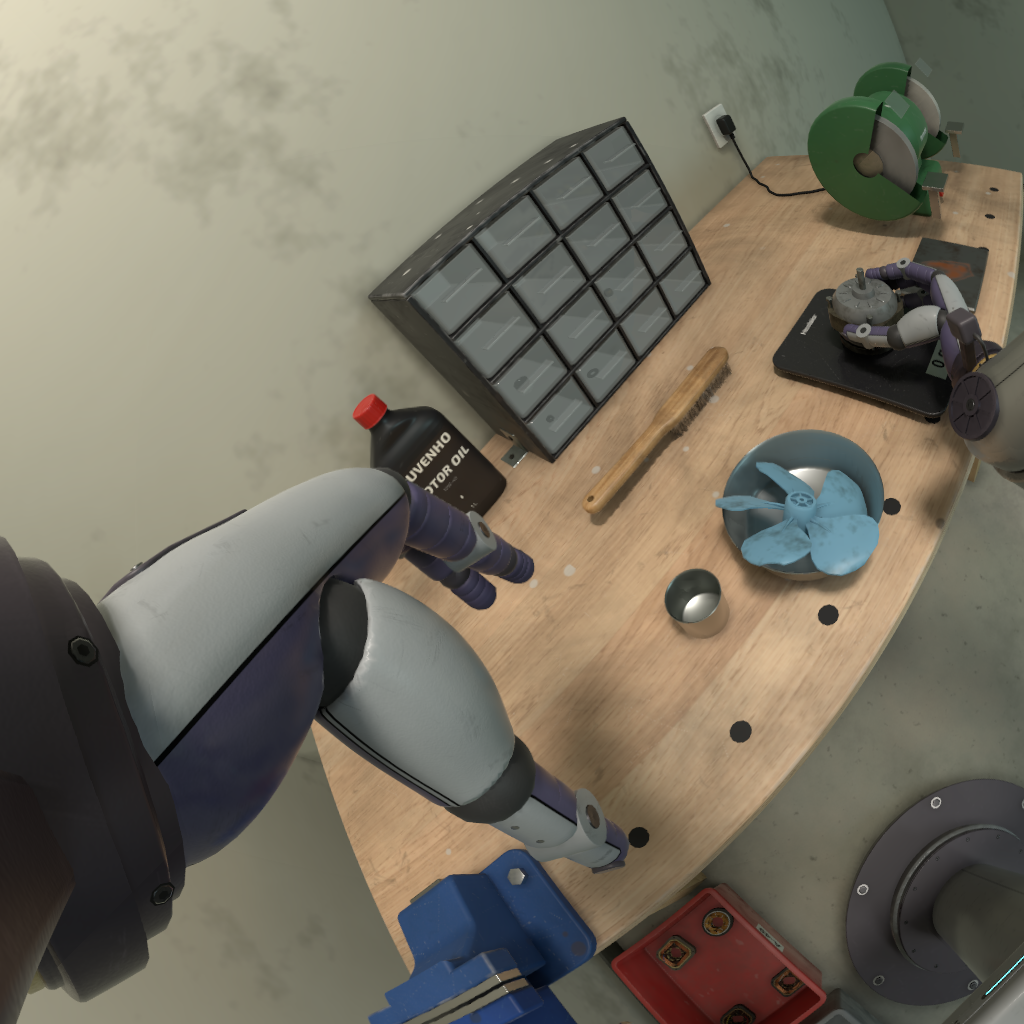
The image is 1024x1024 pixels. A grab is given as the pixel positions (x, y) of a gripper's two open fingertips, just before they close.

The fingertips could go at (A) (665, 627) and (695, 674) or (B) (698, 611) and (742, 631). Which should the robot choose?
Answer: B

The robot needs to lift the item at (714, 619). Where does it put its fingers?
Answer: [[705, 600], [719, 654]]

